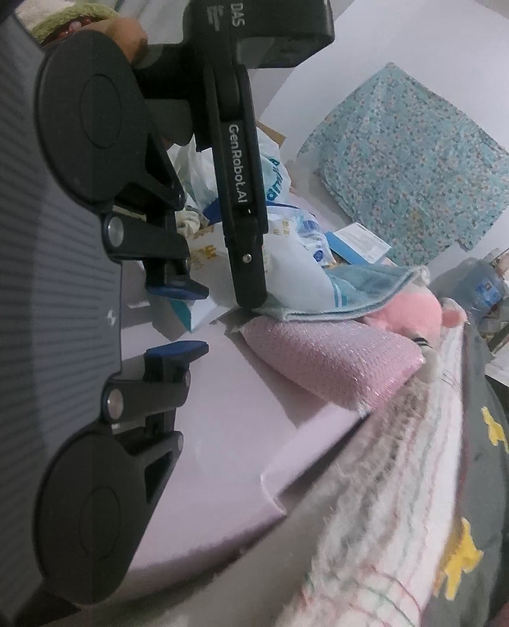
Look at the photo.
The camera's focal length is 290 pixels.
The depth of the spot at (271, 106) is 1.63 meters.
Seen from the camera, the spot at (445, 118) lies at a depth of 1.33 meters.
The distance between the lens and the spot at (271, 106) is 1.63 meters.
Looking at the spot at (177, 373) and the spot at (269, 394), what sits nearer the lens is the spot at (177, 373).
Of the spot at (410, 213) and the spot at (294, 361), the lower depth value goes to the spot at (294, 361).
